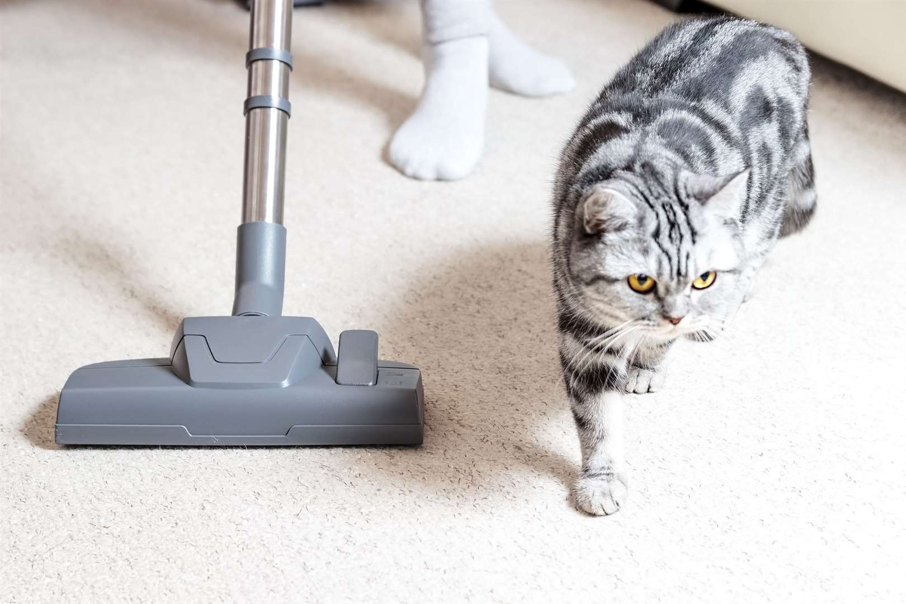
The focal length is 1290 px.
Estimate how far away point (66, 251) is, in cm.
118.5
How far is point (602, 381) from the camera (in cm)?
95.3
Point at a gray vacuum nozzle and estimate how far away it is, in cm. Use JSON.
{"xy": [246, 392], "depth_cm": 94.0}
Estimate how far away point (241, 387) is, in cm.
93.8
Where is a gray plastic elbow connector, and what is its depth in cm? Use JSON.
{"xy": [260, 269], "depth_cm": 101.7}
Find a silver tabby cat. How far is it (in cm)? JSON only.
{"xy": [671, 213], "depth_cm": 88.4}
